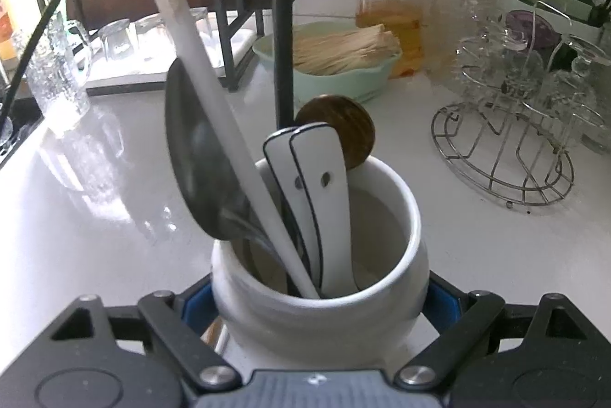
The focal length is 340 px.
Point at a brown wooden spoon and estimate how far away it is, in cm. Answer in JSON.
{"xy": [345, 127], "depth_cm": 10.9}
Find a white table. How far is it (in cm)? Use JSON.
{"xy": [107, 196], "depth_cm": 28.8}
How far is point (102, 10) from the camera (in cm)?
40.4
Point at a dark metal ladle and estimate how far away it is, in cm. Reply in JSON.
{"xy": [203, 160], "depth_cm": 7.3}
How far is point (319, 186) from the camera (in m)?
0.100
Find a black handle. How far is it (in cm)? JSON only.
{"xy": [283, 26], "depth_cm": 10.0}
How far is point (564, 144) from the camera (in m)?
0.312
